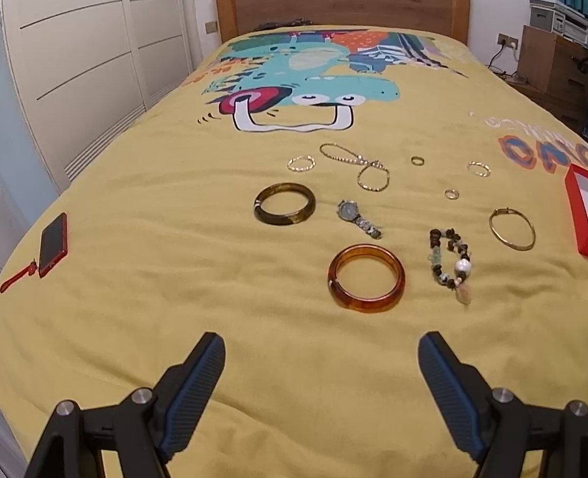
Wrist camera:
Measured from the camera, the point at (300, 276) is 11 inches away.
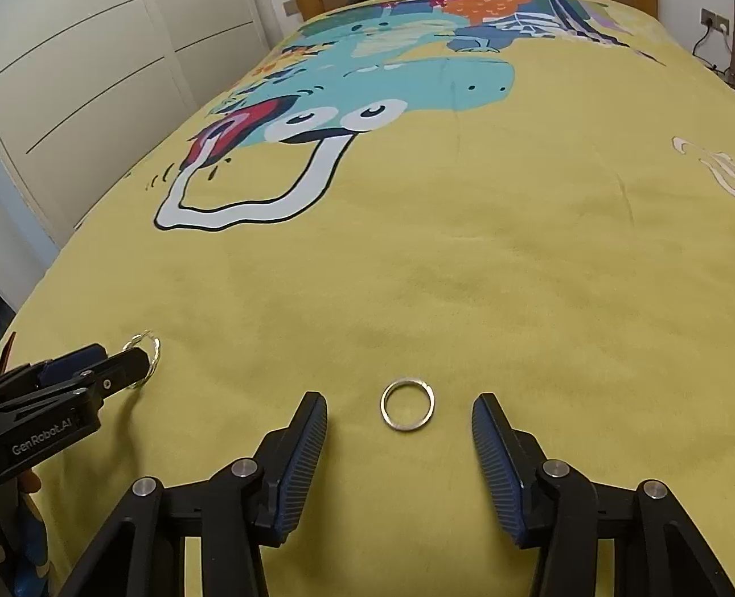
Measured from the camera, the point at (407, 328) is 6 inches away.
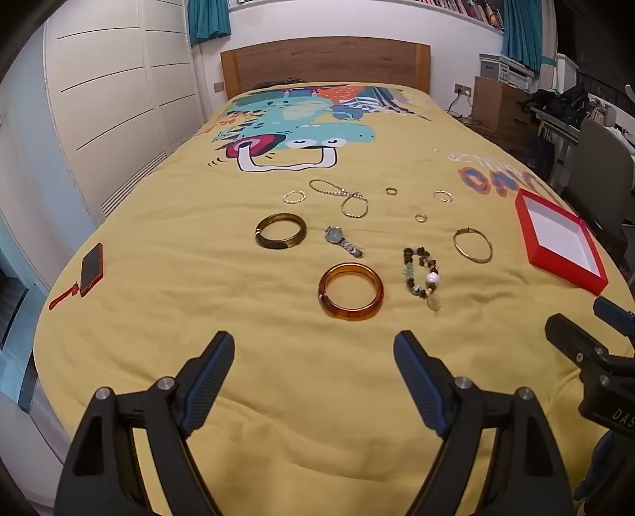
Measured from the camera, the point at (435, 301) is 10 inches away.
